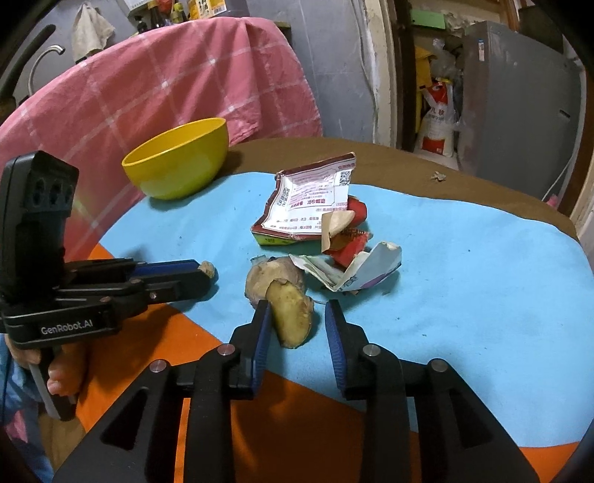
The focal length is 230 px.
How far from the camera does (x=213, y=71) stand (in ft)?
0.950

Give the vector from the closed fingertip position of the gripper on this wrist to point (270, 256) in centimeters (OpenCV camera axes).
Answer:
(-1.7, -3.0, 2.6)

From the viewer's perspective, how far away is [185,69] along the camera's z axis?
0.250 metres

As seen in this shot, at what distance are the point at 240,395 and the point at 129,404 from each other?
0.126 ft

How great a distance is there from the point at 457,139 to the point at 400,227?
143.0 cm

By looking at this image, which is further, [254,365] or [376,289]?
[376,289]

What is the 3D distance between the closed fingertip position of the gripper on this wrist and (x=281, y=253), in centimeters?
4.3

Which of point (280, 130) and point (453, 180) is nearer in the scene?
point (453, 180)

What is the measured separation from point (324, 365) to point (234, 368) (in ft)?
0.158

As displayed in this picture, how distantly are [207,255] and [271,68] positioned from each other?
44.5cm

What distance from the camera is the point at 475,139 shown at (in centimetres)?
68.8

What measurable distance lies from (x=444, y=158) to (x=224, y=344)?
1514mm

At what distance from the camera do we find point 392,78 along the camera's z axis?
16.53 inches

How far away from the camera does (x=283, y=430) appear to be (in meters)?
0.076

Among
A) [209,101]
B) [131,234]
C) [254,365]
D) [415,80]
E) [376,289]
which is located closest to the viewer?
[254,365]

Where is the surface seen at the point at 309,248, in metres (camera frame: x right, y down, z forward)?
(0.010, 0.001, 0.150)

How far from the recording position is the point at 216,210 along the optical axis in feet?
0.666

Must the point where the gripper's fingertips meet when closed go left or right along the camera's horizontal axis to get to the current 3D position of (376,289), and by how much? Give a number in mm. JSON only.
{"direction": "right", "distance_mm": 46}

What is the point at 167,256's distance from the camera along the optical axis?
0.174 meters

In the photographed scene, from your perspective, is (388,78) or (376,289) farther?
(388,78)

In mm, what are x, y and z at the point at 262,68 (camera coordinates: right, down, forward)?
(-65, -374, 364)

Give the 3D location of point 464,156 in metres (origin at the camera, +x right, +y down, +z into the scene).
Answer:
(0.898, -0.478, 0.878)

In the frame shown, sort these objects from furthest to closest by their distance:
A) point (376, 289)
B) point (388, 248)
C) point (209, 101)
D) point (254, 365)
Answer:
point (209, 101), point (376, 289), point (388, 248), point (254, 365)

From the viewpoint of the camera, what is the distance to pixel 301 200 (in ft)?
0.480

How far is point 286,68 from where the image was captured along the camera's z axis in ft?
1.285

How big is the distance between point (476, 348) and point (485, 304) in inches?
1.02

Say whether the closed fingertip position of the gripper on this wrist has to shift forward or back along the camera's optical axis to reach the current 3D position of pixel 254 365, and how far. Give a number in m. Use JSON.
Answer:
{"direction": "back", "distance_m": 0.058}
